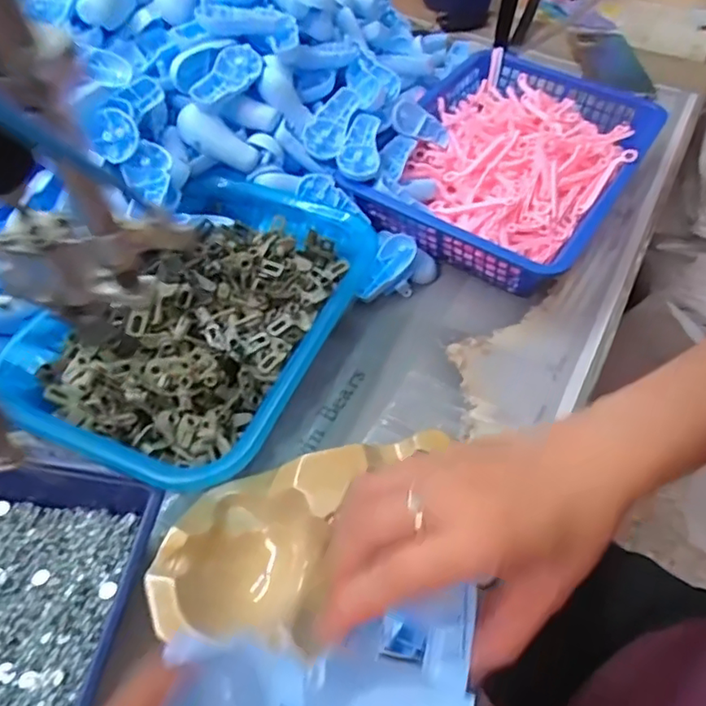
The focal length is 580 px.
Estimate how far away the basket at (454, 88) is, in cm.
55.5
